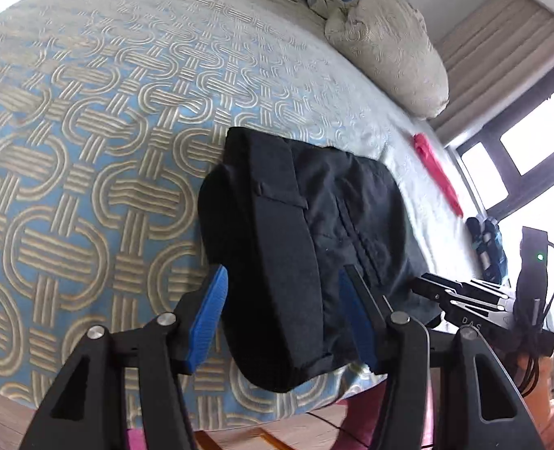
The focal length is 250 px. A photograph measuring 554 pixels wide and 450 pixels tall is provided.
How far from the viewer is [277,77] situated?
0.350 metres

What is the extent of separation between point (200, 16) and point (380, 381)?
598 mm

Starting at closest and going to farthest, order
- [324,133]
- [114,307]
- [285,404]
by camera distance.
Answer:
1. [114,307]
2. [285,404]
3. [324,133]

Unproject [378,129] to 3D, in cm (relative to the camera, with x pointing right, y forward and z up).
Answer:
(23.1, 50.5, 21.4)

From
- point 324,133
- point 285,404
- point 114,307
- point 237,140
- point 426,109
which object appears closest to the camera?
point 114,307

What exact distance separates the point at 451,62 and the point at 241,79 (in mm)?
1981

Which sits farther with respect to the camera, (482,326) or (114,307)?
(482,326)

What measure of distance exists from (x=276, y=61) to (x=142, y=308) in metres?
0.431

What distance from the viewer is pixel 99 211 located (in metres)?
0.133

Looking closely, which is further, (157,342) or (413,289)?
(413,289)

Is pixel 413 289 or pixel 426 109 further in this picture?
pixel 426 109

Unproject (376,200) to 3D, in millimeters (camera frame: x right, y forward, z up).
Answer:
(111, 265, 27)

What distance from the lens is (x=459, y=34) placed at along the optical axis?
1110mm

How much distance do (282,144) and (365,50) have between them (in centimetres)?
77.4

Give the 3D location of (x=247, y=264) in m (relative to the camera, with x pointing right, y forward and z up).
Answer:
(-0.018, 0.154, -0.025)

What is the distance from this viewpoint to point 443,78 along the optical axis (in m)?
0.737

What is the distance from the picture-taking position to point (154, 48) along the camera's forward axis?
0.720 ft

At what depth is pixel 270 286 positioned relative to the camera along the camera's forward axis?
0.472 ft

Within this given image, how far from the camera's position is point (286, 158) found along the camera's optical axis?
210mm

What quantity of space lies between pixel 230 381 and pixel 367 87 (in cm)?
82.0

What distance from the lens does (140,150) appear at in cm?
16.7

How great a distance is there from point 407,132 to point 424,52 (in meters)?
0.395

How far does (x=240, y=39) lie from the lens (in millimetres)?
351
